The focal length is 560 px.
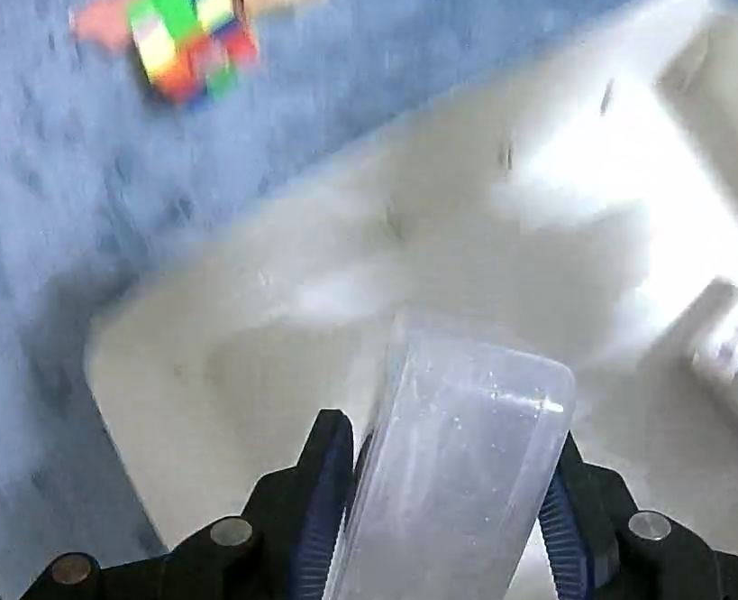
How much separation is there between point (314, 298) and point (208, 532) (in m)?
0.184

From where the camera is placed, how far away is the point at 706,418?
0.713ft

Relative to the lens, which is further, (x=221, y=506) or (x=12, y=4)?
(x=12, y=4)

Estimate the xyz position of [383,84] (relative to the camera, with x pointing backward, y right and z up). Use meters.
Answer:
(-0.270, 0.006, 0.110)

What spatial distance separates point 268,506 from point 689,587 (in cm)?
6.6

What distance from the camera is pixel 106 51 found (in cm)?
31.1

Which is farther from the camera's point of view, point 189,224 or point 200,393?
point 189,224

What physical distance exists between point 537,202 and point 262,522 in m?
0.204

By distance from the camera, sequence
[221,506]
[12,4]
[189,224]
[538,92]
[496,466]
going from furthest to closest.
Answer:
[12,4] > [189,224] > [221,506] > [538,92] > [496,466]

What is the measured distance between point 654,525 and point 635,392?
17.2cm

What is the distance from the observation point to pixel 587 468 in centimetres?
9.1

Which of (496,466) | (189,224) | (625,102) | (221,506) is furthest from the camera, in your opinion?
(189,224)

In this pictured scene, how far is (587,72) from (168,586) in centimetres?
21.6

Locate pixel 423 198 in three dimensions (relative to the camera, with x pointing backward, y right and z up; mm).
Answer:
(-234, 23, 43)

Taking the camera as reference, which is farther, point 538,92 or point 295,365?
point 295,365

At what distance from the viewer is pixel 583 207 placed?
241 millimetres

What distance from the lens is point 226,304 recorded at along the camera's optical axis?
0.738 ft

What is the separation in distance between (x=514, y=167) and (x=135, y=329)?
180mm

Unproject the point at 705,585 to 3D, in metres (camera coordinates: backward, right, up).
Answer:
(-0.058, 0.044, -0.039)

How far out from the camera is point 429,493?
9.2cm

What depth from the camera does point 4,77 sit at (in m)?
0.332

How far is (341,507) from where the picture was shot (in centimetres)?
10.2

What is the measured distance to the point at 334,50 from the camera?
0.912 ft
